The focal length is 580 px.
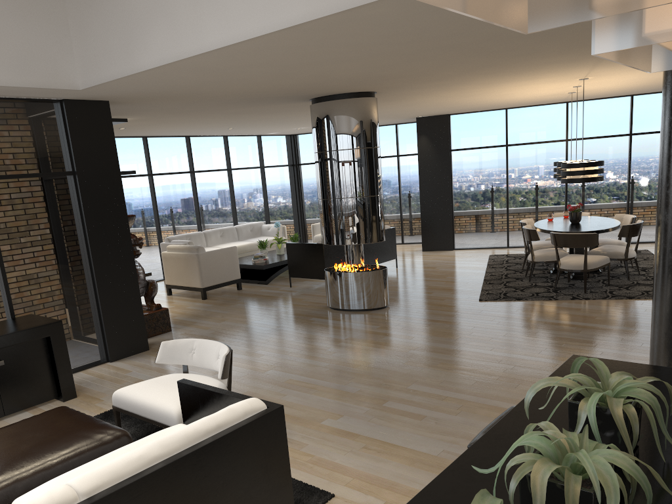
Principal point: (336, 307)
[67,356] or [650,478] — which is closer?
[650,478]

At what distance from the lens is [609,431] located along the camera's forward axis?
1467 millimetres

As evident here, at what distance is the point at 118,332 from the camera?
6.36 metres

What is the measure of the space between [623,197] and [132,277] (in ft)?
30.1

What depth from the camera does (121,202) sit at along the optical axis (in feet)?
20.5

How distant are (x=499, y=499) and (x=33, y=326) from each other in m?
4.96

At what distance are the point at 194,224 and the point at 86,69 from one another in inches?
270

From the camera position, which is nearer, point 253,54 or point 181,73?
point 253,54

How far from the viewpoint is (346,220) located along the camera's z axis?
24.3 ft

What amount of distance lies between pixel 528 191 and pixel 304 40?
8541mm

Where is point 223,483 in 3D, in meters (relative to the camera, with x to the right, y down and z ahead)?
(-0.50, 0.79, 2.59)

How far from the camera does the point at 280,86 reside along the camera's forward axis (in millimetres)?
6037

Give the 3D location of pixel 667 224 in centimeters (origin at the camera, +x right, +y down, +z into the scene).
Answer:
(163, -41, 284)

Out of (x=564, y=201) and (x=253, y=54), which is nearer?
(x=253, y=54)

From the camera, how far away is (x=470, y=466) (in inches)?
59.7

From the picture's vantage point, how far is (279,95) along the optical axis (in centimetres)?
674

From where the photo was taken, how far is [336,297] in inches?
305

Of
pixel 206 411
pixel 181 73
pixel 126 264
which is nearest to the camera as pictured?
pixel 206 411

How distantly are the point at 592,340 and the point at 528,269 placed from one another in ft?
10.7

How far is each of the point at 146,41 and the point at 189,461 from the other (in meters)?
3.54

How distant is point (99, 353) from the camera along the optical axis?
6.32 meters

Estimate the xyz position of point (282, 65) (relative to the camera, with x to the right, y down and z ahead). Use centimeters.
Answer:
(-45, -204, 490)

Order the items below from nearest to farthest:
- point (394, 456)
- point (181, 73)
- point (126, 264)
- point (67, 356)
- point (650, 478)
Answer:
point (650, 478) → point (394, 456) → point (181, 73) → point (67, 356) → point (126, 264)
